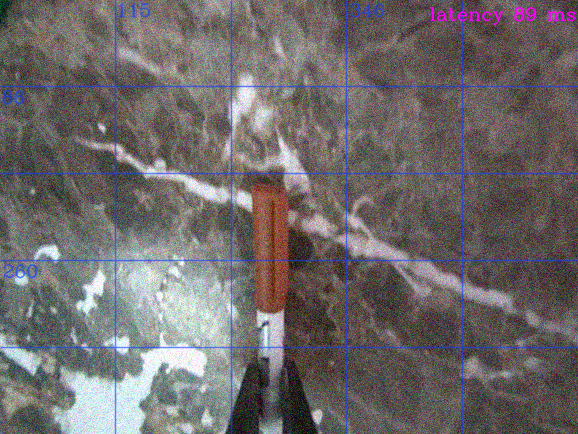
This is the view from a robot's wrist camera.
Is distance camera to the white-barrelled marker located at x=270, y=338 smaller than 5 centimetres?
No
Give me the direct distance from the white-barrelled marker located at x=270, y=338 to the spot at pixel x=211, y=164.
6.3 centimetres
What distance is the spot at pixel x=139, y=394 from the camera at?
10.2 centimetres
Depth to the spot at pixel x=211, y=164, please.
8.9 centimetres
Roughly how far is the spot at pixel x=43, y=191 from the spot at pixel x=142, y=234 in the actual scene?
4.6 centimetres
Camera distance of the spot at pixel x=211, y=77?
8.5 centimetres
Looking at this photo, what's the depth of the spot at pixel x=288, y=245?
8.4 centimetres
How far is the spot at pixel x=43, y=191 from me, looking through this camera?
9.1 centimetres
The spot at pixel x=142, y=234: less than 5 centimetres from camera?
No
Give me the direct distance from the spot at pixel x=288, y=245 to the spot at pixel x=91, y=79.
9.5 centimetres
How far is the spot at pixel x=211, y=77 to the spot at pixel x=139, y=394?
12.7 centimetres
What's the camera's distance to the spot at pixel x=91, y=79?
8.6 centimetres
